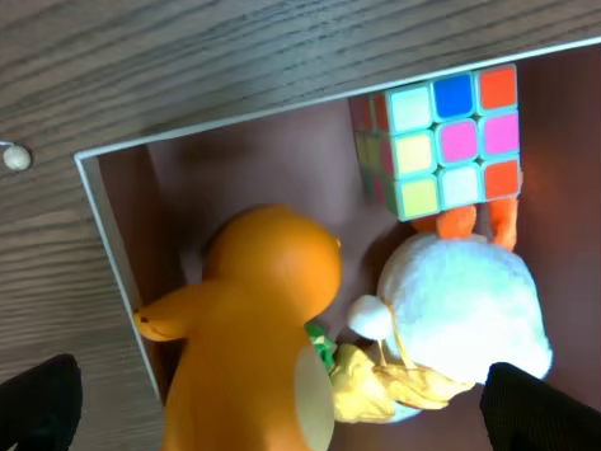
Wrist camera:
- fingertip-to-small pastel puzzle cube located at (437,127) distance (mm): 127
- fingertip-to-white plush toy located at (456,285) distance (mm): 117
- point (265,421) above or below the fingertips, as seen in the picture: below
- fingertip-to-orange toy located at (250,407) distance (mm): 38
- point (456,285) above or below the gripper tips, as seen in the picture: above
